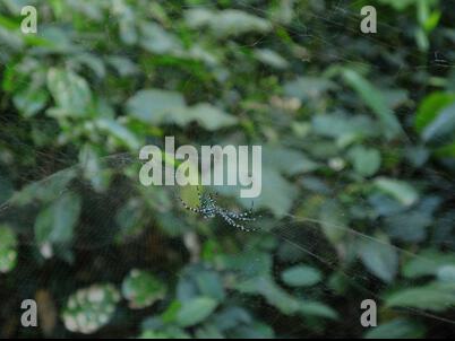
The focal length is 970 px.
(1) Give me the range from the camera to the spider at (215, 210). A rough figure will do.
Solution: 41 inches
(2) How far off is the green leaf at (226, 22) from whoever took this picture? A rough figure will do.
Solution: 42 inches
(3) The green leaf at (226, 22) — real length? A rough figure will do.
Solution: 4 inches
